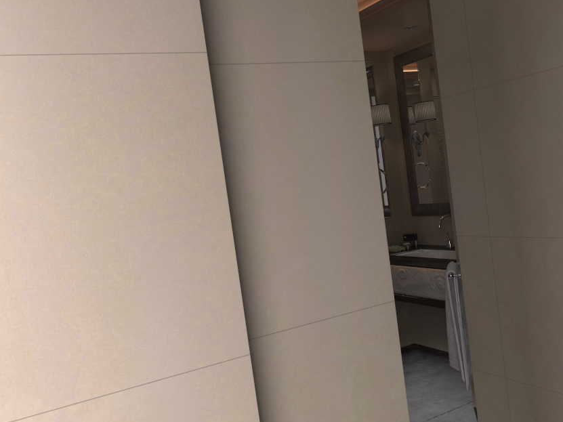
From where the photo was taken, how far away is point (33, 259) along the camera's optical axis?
1078 millimetres

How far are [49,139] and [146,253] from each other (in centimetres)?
27

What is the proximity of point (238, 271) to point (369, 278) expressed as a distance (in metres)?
0.37

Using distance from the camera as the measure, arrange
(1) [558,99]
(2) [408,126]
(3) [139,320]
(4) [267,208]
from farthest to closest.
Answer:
(2) [408,126] → (1) [558,99] → (4) [267,208] → (3) [139,320]

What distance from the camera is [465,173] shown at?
2.66m

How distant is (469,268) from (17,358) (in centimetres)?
212

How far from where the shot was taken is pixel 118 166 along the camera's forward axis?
1.15m

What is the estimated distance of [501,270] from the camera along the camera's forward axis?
8.36ft

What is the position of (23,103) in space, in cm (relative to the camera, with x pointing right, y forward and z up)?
(-45, 108, 19)

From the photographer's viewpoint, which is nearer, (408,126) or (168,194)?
(168,194)

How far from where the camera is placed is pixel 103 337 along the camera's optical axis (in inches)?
44.5

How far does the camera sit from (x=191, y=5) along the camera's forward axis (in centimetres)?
123

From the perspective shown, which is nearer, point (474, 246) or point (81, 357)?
point (81, 357)

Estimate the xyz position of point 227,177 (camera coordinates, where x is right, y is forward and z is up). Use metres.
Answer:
(-0.12, 1.37, 0.08)

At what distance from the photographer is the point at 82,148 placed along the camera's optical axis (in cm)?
112

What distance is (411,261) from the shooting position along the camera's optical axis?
4272 millimetres

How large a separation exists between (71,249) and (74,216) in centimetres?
6

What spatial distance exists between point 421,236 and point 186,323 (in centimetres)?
400

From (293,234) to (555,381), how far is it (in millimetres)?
1551

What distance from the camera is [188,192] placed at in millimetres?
1214

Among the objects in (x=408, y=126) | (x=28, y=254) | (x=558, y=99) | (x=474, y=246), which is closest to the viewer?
(x=28, y=254)

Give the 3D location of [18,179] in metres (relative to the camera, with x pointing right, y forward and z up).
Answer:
(-0.46, 1.07, 0.06)

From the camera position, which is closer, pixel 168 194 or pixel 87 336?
pixel 87 336
